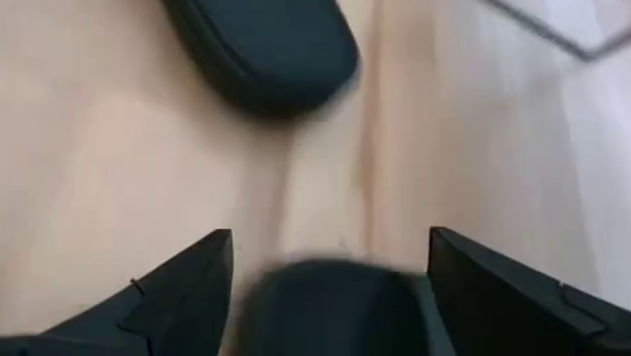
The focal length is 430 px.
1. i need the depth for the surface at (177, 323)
The camera is 66 mm from the surface at (177, 323).
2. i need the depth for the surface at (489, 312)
The camera is 80 mm from the surface at (489, 312).
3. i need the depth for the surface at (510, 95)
The camera is 329 mm from the surface at (510, 95).
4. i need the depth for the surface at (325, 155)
The camera is 216 mm from the surface at (325, 155).
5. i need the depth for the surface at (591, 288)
The camera is 296 mm from the surface at (591, 288).
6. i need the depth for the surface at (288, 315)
The camera is 146 mm from the surface at (288, 315).
